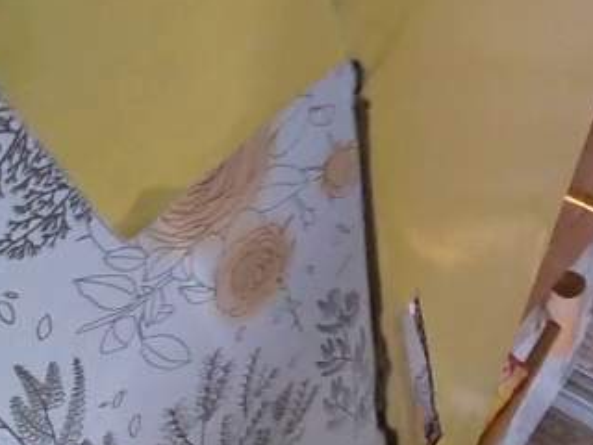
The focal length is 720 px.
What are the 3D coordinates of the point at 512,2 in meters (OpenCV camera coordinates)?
(0.069, -0.071, 0.228)

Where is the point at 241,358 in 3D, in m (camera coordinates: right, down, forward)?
(-0.015, 0.039, 0.210)

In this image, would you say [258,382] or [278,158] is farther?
[258,382]

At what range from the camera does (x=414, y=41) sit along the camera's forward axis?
19.7cm

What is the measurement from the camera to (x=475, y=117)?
0.756 ft

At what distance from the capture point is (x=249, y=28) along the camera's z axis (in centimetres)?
15.2

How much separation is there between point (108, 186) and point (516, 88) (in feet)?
0.510

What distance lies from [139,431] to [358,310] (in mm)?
96

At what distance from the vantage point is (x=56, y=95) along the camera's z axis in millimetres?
128

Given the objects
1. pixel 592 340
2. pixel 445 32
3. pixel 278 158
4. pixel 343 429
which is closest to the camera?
pixel 278 158

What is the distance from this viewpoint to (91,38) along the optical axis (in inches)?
5.02

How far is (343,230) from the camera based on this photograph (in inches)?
8.83

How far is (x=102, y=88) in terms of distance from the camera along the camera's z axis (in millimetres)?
134

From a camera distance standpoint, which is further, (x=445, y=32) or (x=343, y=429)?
(x=343, y=429)

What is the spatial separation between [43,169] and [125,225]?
24mm

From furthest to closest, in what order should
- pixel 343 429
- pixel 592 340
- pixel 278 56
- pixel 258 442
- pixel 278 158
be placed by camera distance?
pixel 592 340 > pixel 343 429 > pixel 258 442 > pixel 278 158 > pixel 278 56

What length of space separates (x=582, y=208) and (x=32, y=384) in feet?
1.024

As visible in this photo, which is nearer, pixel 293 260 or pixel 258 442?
pixel 293 260

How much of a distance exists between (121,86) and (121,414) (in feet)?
0.272

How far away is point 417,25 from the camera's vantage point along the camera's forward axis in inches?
7.68

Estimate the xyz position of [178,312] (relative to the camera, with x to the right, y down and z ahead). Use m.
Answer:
(-0.028, 0.022, 0.179)

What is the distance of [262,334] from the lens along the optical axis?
0.697ft

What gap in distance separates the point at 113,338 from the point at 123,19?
7.0 cm
